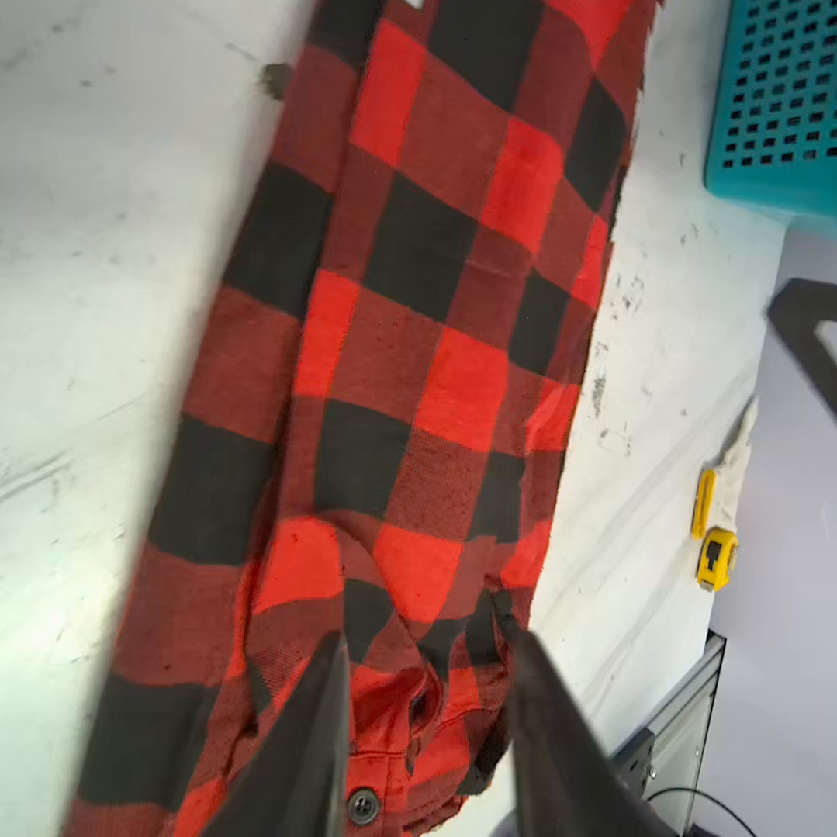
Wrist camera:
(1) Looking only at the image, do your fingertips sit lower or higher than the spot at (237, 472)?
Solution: Lower.
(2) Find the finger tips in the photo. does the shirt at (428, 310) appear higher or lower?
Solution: Higher.
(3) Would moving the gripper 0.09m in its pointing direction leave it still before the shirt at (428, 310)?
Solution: Yes.
